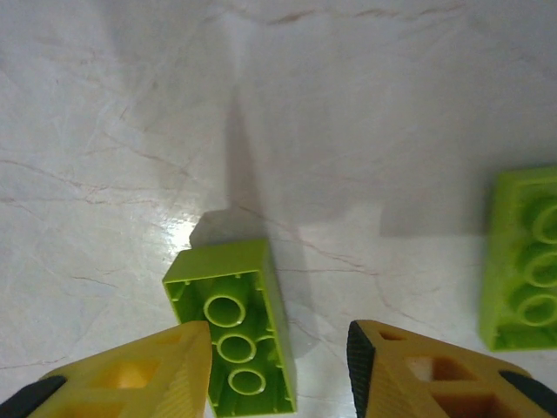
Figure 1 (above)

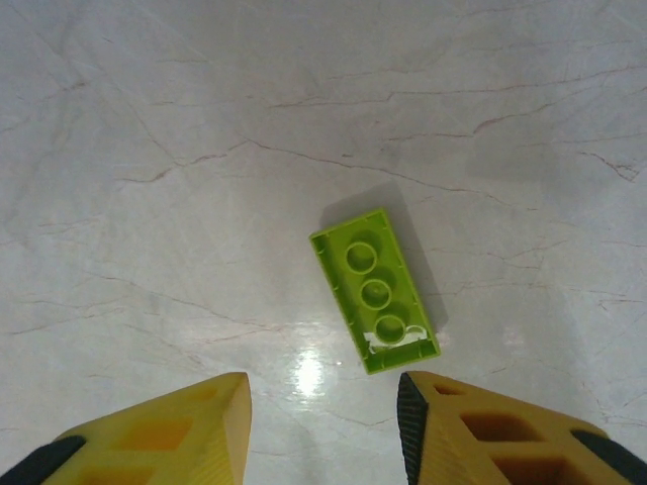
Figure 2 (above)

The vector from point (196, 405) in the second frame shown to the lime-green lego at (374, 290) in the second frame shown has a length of 100 mm.
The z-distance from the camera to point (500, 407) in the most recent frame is 71 mm.
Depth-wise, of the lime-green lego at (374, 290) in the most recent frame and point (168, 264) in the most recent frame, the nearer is the lime-green lego at (374, 290) in the most recent frame.
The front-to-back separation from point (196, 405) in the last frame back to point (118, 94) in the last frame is 102 mm.
